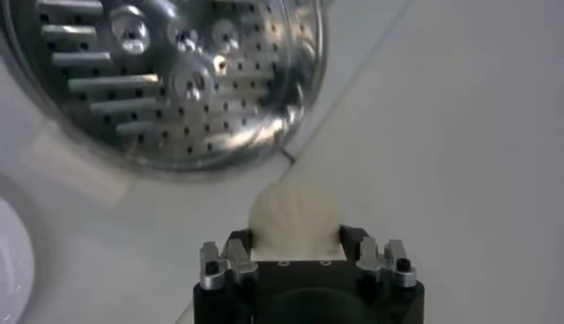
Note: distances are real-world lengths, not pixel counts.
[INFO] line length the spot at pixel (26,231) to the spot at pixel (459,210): 33.5 inches
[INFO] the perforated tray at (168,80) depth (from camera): 12.7 inches
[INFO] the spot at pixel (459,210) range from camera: 28.5 inches
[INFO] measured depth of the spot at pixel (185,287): 20.2 inches
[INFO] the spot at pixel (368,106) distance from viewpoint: 24.2 inches
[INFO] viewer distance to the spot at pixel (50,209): 15.5 inches
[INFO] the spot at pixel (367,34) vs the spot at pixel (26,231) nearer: The spot at pixel (26,231)
